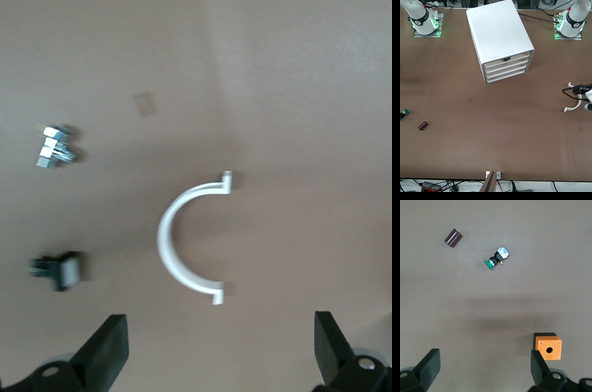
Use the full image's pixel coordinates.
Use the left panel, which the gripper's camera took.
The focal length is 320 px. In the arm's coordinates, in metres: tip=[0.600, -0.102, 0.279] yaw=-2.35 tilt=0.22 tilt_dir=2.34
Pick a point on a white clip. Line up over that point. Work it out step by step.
White clip: pixel (166, 237)
Going straight down, the gripper lands at: (235, 180)
Gap right in the picture ~ -0.099 m
Gap up in the picture ~ -0.077 m
Picture right, in the arm's axes = (cos(yaw), sin(yaw)) = (cos(-2.35), sin(-2.35)) = (-0.703, -0.711)
Picture up, in the arm's axes = (-sin(yaw), cos(yaw)) = (0.711, -0.703)
Move = gap right * picture right + gap up * picture up = -0.099 * (-0.703, -0.711) + (-0.077) * (0.711, -0.703) = (0.015, 0.125) m
Target = tip + move = (0.600, -0.102) + (0.015, 0.125) = (0.615, 0.023) m
Distance to move = sqrt(0.015**2 + 0.125**2) = 0.126 m
Already lined up (within 0.02 m)? 0.126 >= 0.02, so no
